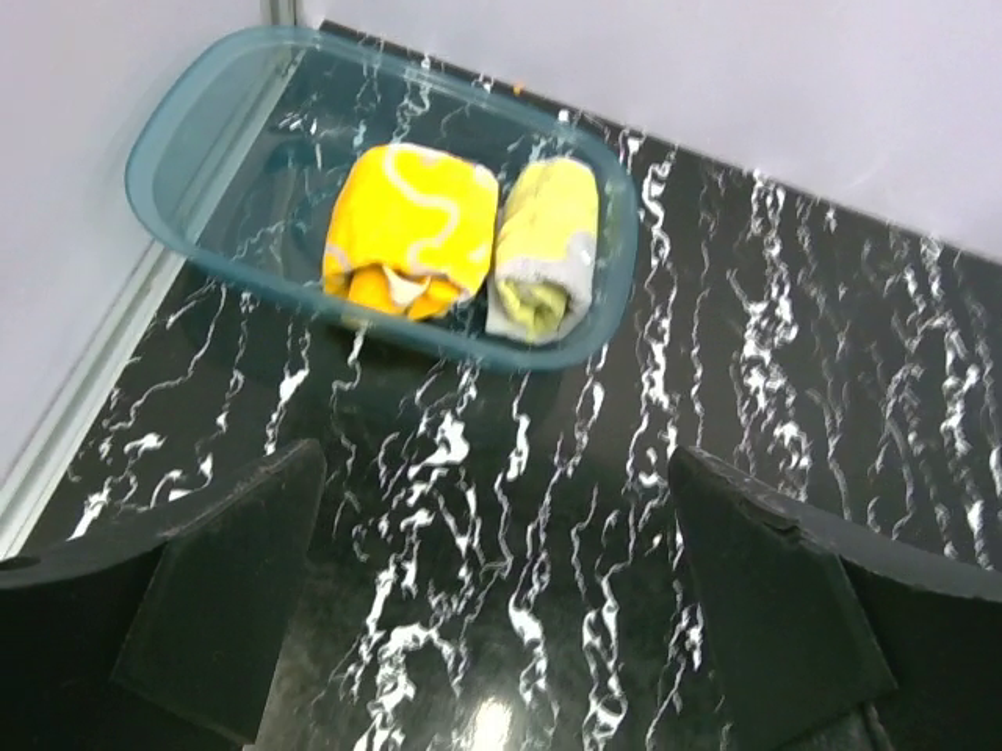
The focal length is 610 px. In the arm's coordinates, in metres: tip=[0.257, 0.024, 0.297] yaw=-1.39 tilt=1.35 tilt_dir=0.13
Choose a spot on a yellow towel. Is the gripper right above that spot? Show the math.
Yellow towel: pixel (415, 210)
Where the gripper would land: (399, 605)
Gap right in the image: about -0.016 m (measured parallel to the ground, though from here the point appears right of the landing spot)
Gap up in the image: about 0.266 m
Image right, in the arm's axes = (cos(yaw), sin(yaw)) = (cos(-1.39), sin(-1.39)) = (0.180, -0.984)
Image up, in the arm's axes = (-sin(yaw), cos(yaw)) = (0.984, 0.180)
Move = gap right * image right + gap up * image up = -0.016 * (0.180, -0.984) + 0.266 * (0.984, 0.180) = (0.259, 0.064) m
New position = tip + move = (0.257, 0.024) + (0.259, 0.064) = (0.516, 0.088) m
Distance to move = sqrt(0.259^2 + 0.064^2) = 0.267 m
Lined up (within 0.02 m)? 0.267 >= 0.02, so no
